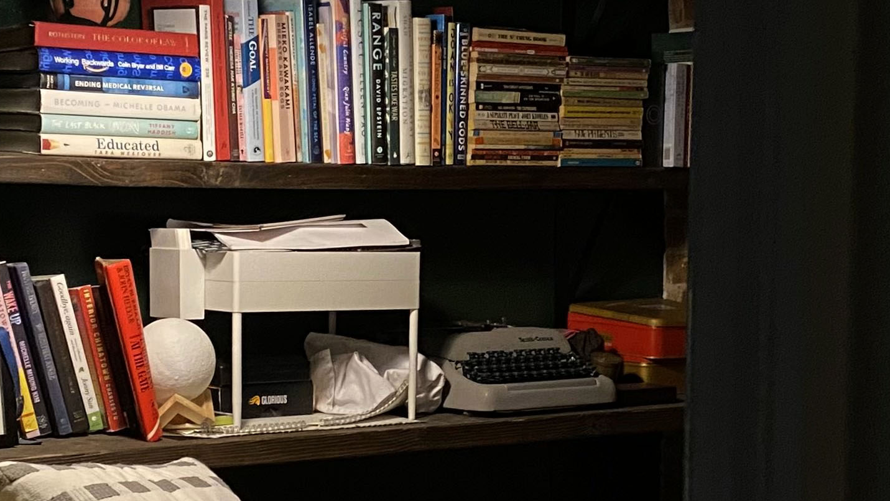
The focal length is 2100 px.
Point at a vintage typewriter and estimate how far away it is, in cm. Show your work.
Pixel: (517, 370)
Opposite edges: (434, 360), (612, 383)
Apparent span = √((612 − 434)² + (383 − 360)²) = 179 px
Physical span ≈ 31.7 cm
Depth = focal length × physical span / apparent span = 2100 × 31.7 / 179 = 371.9 cm
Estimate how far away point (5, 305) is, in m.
3.258
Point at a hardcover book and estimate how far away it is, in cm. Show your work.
Pixel: (130, 343)
Opposite edges: (113, 260), (151, 440)
Apparent span = √((151 − 113)² + (440 − 260)²) = 184 px
Physical span ≈ 29.4 cm
Depth = focal length × physical span / apparent span = 2100 × 29.4 / 184 = 335.5 cm
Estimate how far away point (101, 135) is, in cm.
326.8
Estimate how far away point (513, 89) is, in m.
3.731
